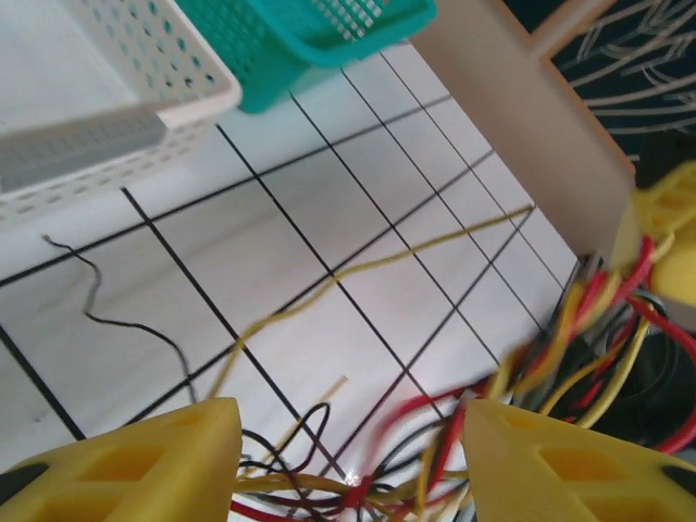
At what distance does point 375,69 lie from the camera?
0.53 metres

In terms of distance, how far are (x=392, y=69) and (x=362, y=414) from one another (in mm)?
440

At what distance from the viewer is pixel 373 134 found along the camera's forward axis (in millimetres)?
469

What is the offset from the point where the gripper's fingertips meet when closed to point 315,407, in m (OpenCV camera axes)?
(-0.022, 0.064, 0.199)

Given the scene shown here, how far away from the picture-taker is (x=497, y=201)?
559 mm

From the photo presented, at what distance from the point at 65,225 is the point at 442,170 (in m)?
0.40

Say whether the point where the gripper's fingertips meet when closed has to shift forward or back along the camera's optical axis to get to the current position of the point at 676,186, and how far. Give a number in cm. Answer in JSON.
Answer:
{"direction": "forward", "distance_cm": 6.5}

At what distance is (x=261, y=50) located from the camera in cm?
30.9

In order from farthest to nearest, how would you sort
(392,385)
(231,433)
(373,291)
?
(373,291), (392,385), (231,433)

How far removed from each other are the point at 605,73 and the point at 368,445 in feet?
1.85

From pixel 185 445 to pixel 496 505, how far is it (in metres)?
0.06

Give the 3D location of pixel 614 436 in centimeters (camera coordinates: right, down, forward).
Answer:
(24.0, 15.5, 38.0)

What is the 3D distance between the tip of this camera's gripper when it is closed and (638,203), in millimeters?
135

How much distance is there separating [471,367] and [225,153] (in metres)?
0.28

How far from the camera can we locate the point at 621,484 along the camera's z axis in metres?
0.06

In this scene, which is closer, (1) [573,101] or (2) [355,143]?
(2) [355,143]

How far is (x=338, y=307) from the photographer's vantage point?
0.34 metres

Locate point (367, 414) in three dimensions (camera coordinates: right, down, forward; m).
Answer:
(0.015, 0.110, 0.312)

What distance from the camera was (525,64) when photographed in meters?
0.61

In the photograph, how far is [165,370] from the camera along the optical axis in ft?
0.82

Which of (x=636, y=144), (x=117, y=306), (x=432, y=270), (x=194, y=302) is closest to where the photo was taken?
(x=117, y=306)

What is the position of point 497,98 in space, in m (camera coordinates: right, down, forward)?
(0.229, -0.249, 0.646)

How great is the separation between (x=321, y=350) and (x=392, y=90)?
1.185 feet

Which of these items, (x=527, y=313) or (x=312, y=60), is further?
(x=527, y=313)

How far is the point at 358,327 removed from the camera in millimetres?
343

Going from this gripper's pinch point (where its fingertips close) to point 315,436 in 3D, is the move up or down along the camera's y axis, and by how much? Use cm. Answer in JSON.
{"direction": "down", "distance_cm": 8.0}

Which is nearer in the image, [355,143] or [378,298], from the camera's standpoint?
[378,298]
